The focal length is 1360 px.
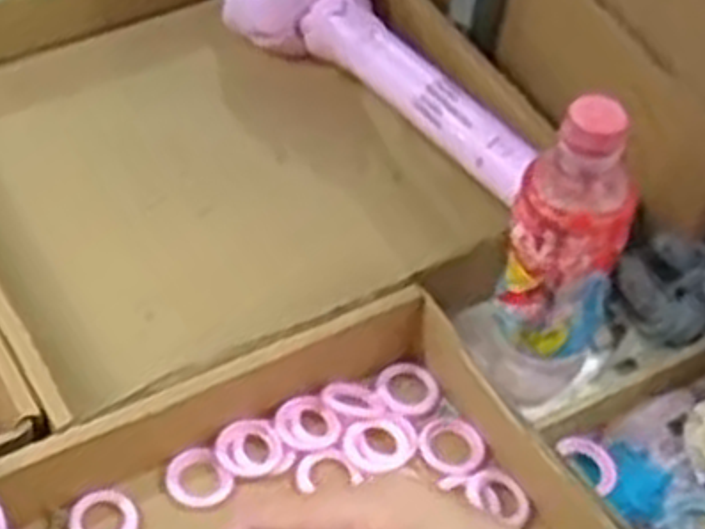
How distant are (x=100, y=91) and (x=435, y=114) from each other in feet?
0.78

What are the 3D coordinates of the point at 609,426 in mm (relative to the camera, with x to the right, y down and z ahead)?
(145, 92, 792)

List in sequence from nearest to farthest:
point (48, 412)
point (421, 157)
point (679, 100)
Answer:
point (48, 412) < point (679, 100) < point (421, 157)

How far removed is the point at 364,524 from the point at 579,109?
376 mm

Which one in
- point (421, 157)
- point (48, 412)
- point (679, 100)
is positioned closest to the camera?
point (48, 412)

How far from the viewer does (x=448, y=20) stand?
944mm

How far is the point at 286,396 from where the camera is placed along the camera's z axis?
793 millimetres

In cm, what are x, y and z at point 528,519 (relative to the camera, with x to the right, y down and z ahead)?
(9.6, 14.0, 76.4)

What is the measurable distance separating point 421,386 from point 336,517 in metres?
0.46

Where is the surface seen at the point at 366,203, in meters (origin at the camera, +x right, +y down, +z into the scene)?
(0.009, -0.040, 0.900)

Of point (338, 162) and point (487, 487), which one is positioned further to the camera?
point (338, 162)

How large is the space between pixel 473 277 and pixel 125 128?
26.4cm

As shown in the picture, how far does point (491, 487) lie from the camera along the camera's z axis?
77.6 centimetres

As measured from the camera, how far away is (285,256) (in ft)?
2.86

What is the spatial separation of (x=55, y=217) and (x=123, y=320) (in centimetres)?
9.0

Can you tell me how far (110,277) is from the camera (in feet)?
2.75

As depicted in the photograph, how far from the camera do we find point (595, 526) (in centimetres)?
72.9

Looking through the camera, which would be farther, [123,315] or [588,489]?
[123,315]

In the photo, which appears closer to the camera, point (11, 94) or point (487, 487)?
point (487, 487)

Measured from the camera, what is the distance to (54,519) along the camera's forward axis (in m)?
0.74

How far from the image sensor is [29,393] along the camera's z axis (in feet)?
2.38

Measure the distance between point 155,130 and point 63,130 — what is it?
63 millimetres

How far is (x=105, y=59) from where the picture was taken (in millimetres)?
959
